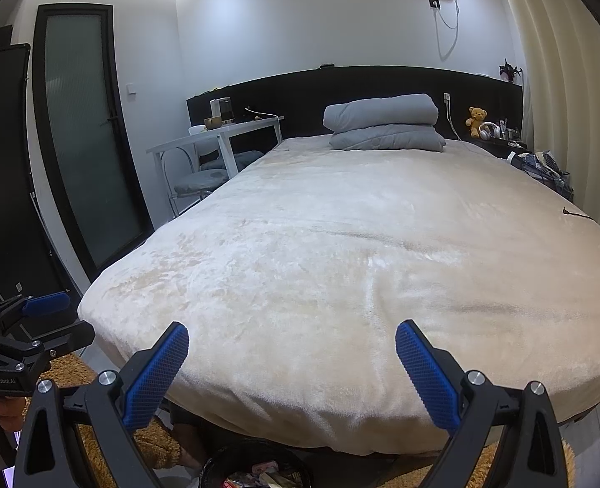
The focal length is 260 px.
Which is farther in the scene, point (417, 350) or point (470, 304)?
point (470, 304)

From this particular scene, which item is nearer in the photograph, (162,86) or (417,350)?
(417,350)

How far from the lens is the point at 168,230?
2.104 ft

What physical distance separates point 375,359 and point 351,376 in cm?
3.4

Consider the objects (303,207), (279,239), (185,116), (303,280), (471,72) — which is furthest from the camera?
(185,116)

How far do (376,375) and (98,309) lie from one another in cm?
49.0

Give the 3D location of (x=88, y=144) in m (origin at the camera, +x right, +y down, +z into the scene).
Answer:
(-1.344, -0.665, 1.141)

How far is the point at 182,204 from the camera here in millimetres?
1569

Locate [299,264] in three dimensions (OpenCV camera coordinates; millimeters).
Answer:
(-1, 35, 439)

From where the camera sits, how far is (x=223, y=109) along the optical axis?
1717mm

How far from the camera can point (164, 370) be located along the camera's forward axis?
0.085m

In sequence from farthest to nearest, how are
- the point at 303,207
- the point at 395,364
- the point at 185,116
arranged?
the point at 185,116, the point at 303,207, the point at 395,364

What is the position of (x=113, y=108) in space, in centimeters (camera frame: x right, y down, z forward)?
(-128.3, -97.0, 125.8)

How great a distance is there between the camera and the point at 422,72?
1.490 meters

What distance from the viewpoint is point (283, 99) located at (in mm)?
1867

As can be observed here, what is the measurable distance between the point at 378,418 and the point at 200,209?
0.728m

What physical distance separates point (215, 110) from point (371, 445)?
6.715 feet

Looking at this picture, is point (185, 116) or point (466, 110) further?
point (185, 116)

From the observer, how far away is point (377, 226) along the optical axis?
51.0 cm

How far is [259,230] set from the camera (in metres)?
0.554

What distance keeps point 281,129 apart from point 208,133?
96.9 cm

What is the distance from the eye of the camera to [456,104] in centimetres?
153.2

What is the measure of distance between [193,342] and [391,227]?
42.0cm
